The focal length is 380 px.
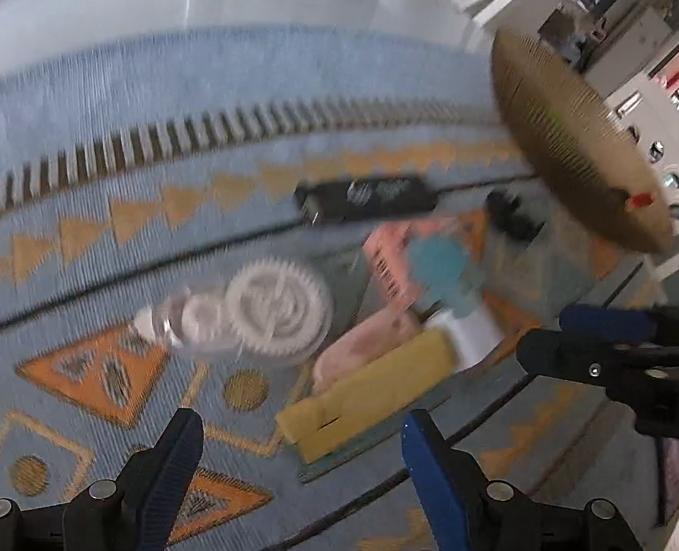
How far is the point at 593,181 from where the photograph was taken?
0.218m

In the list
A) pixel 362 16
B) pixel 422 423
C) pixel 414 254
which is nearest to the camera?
pixel 422 423

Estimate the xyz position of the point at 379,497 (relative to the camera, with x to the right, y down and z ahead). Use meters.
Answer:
(0.019, 0.095, 0.143)

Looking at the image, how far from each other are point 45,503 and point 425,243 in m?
0.191

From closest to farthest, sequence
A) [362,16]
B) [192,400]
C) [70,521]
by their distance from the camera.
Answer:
[70,521], [192,400], [362,16]

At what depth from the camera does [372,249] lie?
7.28 inches

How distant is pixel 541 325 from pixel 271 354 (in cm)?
18.0

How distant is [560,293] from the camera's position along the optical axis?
0.251 meters

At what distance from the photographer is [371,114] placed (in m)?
0.249

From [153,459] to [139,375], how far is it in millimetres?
63

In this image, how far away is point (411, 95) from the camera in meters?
0.283

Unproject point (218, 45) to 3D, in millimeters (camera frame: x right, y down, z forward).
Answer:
(-82, -171, 231)

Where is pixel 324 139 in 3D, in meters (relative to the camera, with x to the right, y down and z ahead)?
(-0.008, -0.083, 0.220)

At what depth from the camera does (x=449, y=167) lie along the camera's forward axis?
0.256m

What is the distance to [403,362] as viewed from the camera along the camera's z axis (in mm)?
149

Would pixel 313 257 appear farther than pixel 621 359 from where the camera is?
Yes

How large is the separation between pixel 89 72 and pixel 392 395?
0.262 metres

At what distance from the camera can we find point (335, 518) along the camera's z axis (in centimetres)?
13.2

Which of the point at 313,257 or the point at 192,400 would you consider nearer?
the point at 192,400

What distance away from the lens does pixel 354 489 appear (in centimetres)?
14.1

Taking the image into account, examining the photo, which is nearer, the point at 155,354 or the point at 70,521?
the point at 70,521

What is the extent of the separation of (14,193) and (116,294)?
0.086m

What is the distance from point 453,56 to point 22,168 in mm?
414
